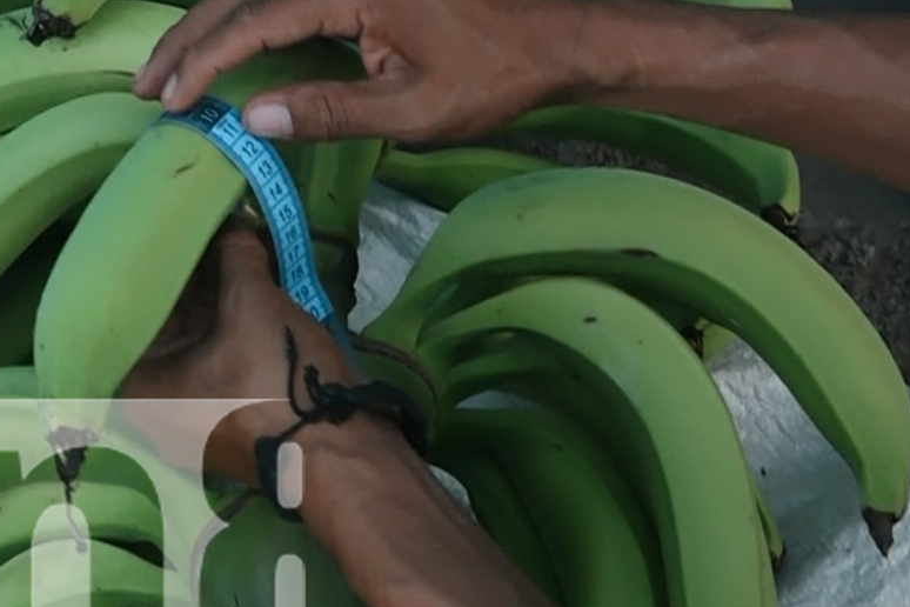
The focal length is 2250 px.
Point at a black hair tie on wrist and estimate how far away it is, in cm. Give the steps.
Pixel: (332, 414)
Opposite edges: (254, 447), (402, 391)
Apparent size = √((402 − 254)² + (447 − 391)²) = 158 px
True size ≈ 6.5 cm
Distance = focal length × true size ÷ apparent size = 2250 × 6.5 ÷ 158 = 92.6 cm
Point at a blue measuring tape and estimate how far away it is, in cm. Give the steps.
Pixel: (269, 205)
Opposite edges: (208, 97), (353, 352)
Apparent size = √((353 − 208)² + (352 − 97)²) = 293 px
True size ≈ 11.9 cm
Distance = focal length × true size ÷ apparent size = 2250 × 11.9 ÷ 293 = 91.4 cm
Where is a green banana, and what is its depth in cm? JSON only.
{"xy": [698, 279], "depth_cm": 99.6}
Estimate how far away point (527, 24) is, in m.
0.995
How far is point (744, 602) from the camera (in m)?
0.975
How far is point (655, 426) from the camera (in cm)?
98.0
